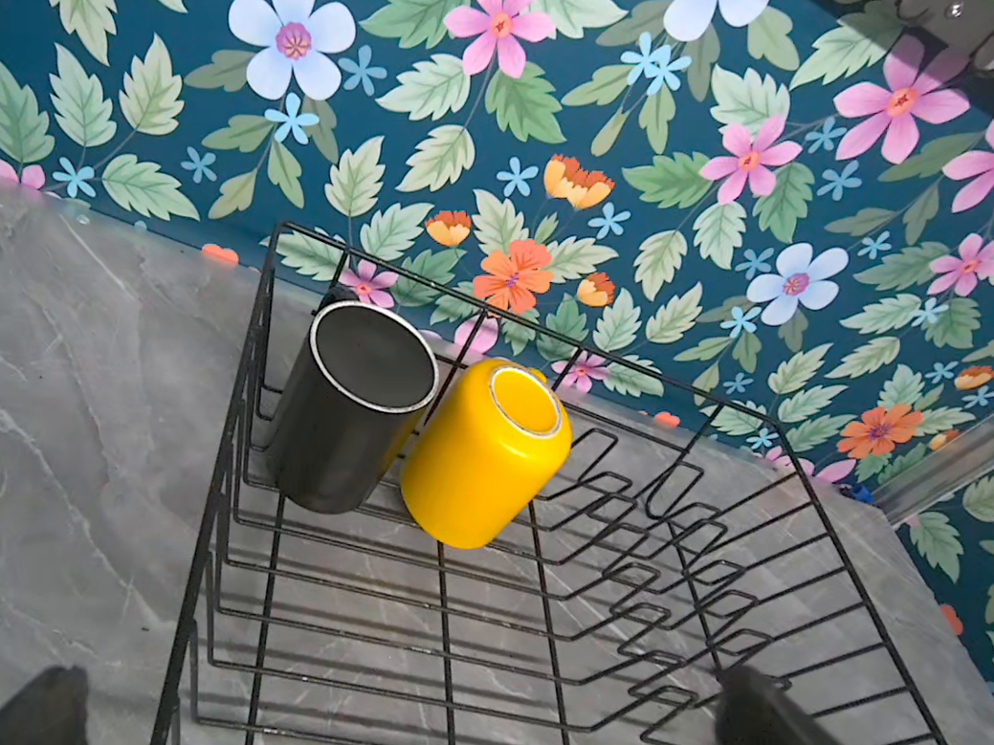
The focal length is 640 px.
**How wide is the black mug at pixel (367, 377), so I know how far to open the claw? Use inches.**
~3 in

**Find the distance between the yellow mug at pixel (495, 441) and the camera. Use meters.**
~0.37 m

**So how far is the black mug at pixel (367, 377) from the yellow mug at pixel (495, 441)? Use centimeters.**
~8 cm

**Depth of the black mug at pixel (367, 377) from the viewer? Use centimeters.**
~35 cm

